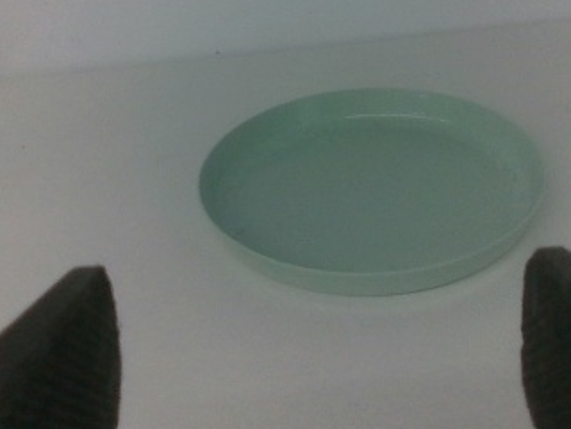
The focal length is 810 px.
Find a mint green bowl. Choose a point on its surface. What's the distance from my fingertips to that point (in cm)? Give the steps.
Where the fingertips would meet: pixel (323, 319), depth ≈ 11.9 cm
Mint green bowl: pixel (372, 186), depth ≈ 46.4 cm
Ahead = object depth - fingertip depth = 46.4 - 11.9 = 34.5 cm
Right of the fingertips ≈ 3.9 cm
Down from the fingertips ≈ 1.4 cm
Total distance = sqrt(ahead^2 + right^2 + down^2) = sqrt(34.5^2 + 3.9^2 + 1.4^2) = 34.7 cm
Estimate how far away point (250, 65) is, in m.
0.648
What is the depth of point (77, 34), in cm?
65.0
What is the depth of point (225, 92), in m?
0.606
